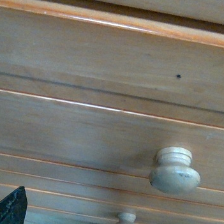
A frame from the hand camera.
For alignment with the knob at (x=175, y=170), the direction of travel is right.
In the gripper's forward direction, the gap from the tips to the knob at (x=175, y=170) measures 1.5 cm.
